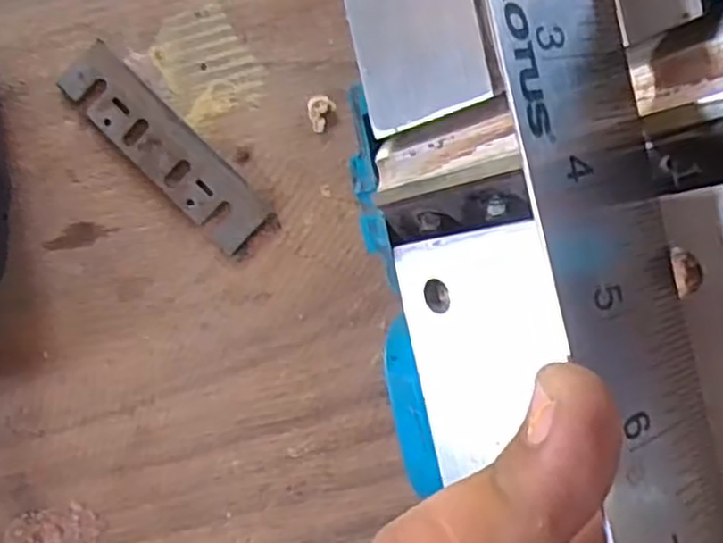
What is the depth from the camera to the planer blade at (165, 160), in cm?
31.3
